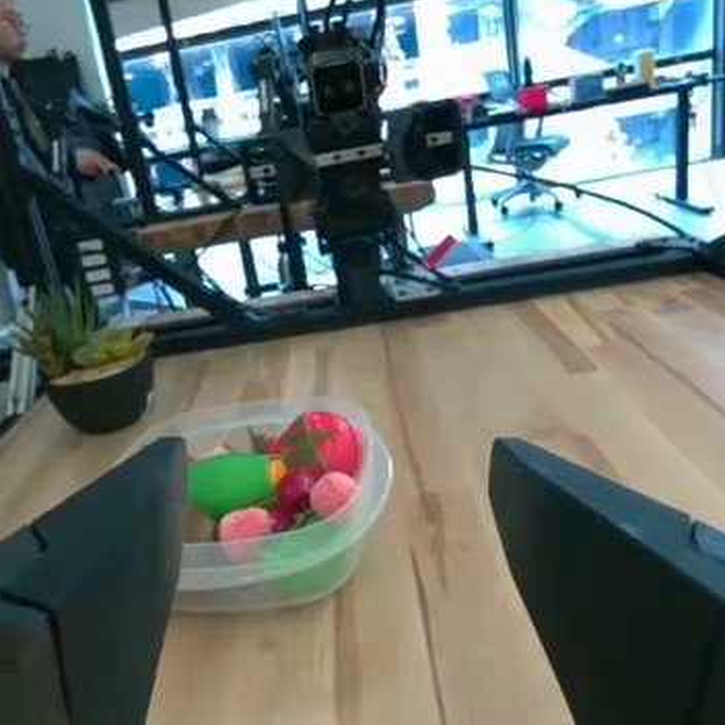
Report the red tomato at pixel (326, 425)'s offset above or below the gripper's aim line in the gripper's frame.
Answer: Down: 0.135 m.
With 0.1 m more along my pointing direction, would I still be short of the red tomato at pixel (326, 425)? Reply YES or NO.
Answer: YES.
